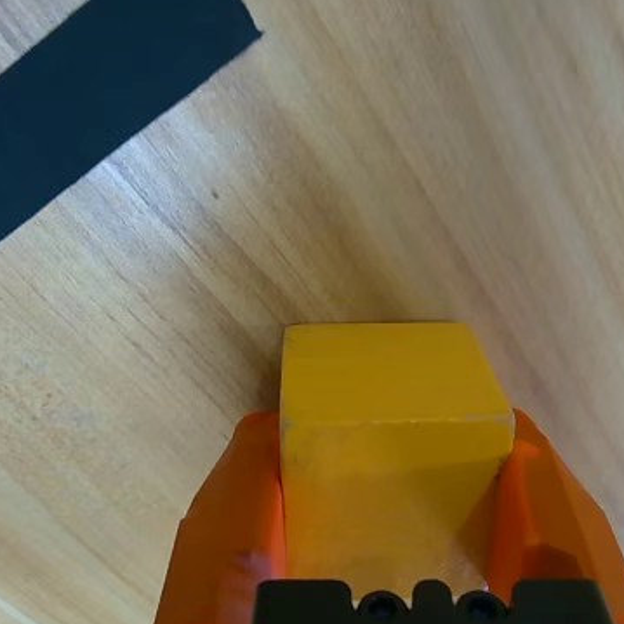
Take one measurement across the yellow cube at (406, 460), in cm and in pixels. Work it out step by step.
Physical span ≈ 3.7 cm
Edges: (282, 460), (503, 460)
Apparent span = 503 - 282 = 221 px
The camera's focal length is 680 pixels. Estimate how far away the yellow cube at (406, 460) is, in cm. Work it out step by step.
Distance from the camera = focal length · physical span / apparent span = 680 · 3.7 / 221 = 11.4 cm
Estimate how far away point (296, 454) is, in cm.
11.2
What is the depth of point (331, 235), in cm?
13.3
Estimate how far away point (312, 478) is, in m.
0.115
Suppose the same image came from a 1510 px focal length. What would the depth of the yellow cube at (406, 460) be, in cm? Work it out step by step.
Distance from the camera = focal length · physical span / apparent span = 1510 · 3.7 / 221 = 25.3 cm
